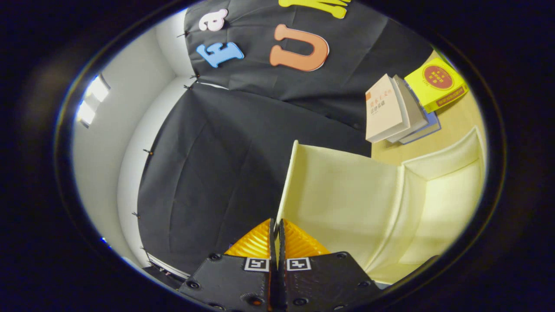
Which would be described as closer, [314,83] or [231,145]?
[314,83]

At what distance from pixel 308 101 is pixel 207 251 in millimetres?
1391

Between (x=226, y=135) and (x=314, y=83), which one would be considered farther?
(x=226, y=135)

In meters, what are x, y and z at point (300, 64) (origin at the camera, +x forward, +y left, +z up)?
(0.594, -0.104, 0.599)

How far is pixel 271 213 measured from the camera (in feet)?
2.563

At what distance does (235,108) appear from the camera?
3.000 feet

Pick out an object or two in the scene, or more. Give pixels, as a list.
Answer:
- yellow box (438,84)
- wooden table (459,123)
- cream storage box (446,203)

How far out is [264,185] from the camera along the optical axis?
2.669ft

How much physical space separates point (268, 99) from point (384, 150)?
82.7 cm

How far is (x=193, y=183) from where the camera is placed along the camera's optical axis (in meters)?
0.785

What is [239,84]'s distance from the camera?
0.893m

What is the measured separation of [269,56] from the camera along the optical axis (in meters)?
0.595

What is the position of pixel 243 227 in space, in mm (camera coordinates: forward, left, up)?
(750, 240, -490)

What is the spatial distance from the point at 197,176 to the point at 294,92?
35.56 inches

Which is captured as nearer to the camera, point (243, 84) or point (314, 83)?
point (314, 83)

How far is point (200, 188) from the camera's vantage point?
783 millimetres

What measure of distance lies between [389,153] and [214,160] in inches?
37.36

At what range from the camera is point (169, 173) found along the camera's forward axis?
2.527 feet
